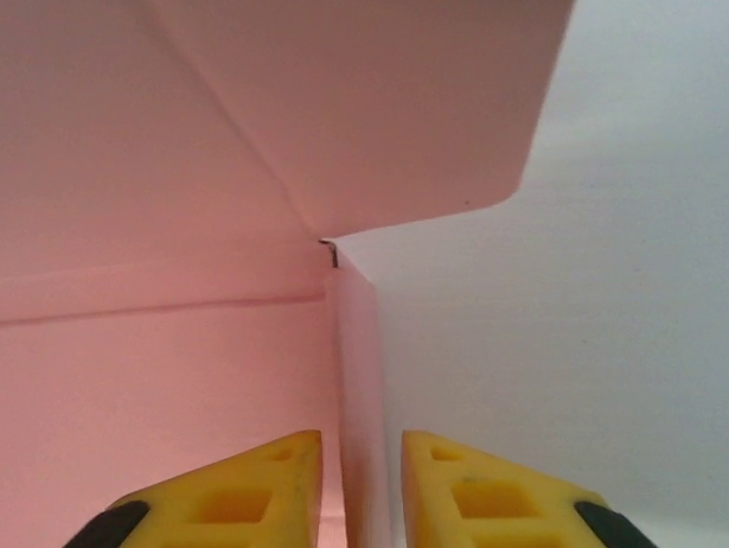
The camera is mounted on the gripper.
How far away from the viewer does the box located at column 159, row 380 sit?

Close to 13.4 centimeters.

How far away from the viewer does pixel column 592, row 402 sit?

Close to 11.9 centimeters.

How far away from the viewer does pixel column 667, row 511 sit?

Close to 11.4 centimeters.

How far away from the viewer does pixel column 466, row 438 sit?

Close to 12.3 centimeters.

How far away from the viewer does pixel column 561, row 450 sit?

Close to 11.9 centimeters.

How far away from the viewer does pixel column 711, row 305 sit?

Close to 11.7 centimeters.

